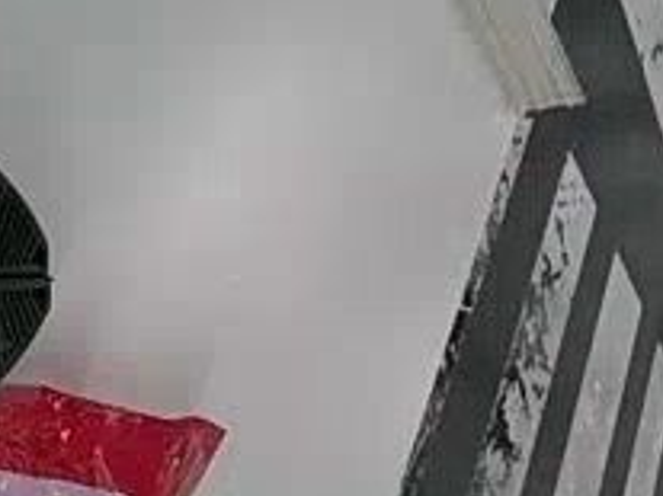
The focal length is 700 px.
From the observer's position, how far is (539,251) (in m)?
2.544

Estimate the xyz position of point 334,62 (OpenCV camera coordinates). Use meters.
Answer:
(0.001, -0.095, 0.362)

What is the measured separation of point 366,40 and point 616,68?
119.48 inches

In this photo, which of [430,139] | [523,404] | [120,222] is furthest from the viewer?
[523,404]

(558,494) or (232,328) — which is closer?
(232,328)

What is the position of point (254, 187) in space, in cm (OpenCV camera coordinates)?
(-3.6, -2.8, 31.9)

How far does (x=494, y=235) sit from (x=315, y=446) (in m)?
1.975

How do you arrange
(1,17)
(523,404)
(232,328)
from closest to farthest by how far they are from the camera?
(1,17), (232,328), (523,404)

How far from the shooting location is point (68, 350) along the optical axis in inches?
9.64

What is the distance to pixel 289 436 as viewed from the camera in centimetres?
34.4

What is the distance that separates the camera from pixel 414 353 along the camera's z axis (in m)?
0.435

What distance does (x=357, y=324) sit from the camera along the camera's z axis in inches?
15.20

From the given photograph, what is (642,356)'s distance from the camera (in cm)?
364.5

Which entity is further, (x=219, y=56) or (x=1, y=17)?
(x=219, y=56)

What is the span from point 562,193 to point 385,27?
7.952ft

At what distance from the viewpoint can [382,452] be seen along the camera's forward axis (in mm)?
410

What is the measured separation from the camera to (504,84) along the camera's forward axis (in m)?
0.513

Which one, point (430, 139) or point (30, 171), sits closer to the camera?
point (30, 171)

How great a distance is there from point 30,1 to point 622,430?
367.9 centimetres

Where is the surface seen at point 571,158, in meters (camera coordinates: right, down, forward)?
(0.897, -0.337, 2.737)

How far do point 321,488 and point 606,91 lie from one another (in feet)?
9.811

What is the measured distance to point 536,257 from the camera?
2.530 m

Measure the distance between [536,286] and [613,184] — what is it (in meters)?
0.872
